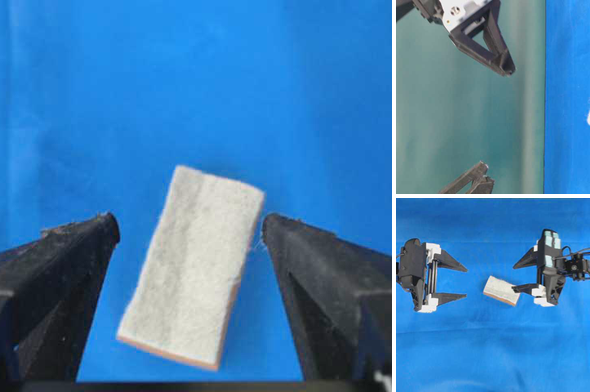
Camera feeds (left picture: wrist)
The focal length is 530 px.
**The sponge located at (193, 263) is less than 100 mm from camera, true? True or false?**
false

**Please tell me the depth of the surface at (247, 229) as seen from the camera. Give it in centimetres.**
I'd say 31.0 cm.

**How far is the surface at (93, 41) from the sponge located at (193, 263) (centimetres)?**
That's roughly 19.1 cm.

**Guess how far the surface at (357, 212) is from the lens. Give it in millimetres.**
Around 337 mm.

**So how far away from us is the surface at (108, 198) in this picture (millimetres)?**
344 mm.

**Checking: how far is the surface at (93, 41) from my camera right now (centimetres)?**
Around 39.0 cm.

